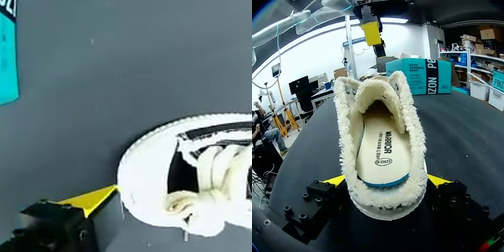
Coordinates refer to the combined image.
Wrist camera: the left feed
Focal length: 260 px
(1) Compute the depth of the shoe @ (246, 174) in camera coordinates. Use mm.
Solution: The camera is 153 millimetres from the shoe @ (246, 174).
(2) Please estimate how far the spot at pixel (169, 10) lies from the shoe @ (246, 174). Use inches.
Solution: Around 7.2 inches.
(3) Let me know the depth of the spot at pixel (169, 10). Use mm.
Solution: It's roughly 245 millimetres from the lens.
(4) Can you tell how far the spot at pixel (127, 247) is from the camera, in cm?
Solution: I'd estimate 25.8 centimetres.
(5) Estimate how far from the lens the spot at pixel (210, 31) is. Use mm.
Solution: Depth: 238 millimetres.
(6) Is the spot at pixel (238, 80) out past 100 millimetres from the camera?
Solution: yes
